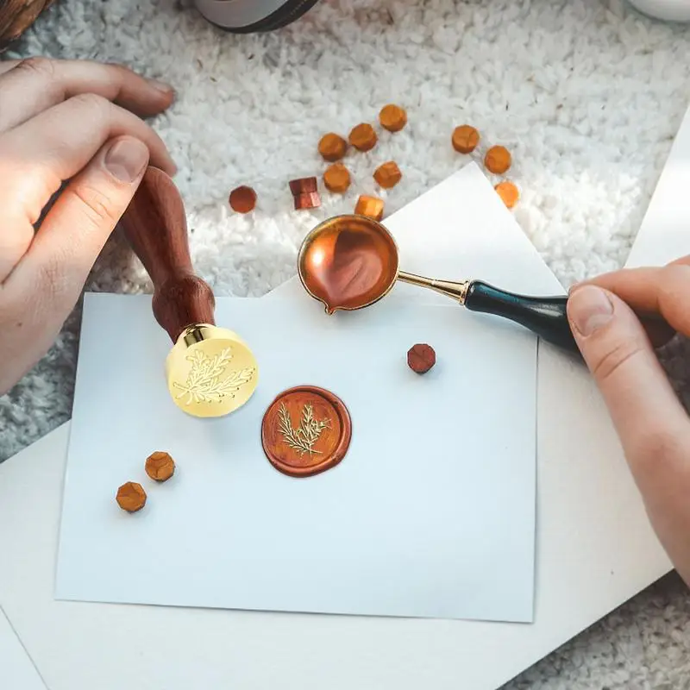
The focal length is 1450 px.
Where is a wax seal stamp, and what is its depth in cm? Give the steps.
Position in the image: (187, 306)
Edges: (144, 175), (225, 413)
Apparent size = sqrt((225 - 144)^2 + (413 - 175)^2) = 251 px
Physical size ≈ 7.2 cm
Depth = focal length * physical size / apparent size = 1450 * 7.2 / 251 = 41.6 cm
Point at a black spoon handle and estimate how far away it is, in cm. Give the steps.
Position in the image: (525, 312)
Edges: (467, 289), (572, 332)
Apparent size = sqrt((572 - 467)^2 + (332 - 289)^2) = 113 px
Physical size ≈ 3.3 cm
Depth = focal length * physical size / apparent size = 1450 * 3.3 / 113 = 42.3 cm
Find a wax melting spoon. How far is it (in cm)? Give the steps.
Position in the image: (375, 272)
Edges: (300, 248), (569, 326)
Apparent size = sqrt((569 - 300)^2 + (326 - 248)^2) = 280 px
Physical size ≈ 8.4 cm
Depth = focal length * physical size / apparent size = 1450 * 8.4 / 280 = 43.5 cm
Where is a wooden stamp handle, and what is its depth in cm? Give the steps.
Position in the image: (166, 254)
Edges: (146, 172), (187, 325)
Apparent size = sqrt((187 - 146)^2 + (325 - 172)^2) = 158 px
Physical size ≈ 4.6 cm
Depth = focal length * physical size / apparent size = 1450 * 4.6 / 158 = 42.2 cm
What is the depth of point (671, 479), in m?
0.376
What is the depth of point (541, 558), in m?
0.421
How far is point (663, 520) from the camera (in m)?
0.384
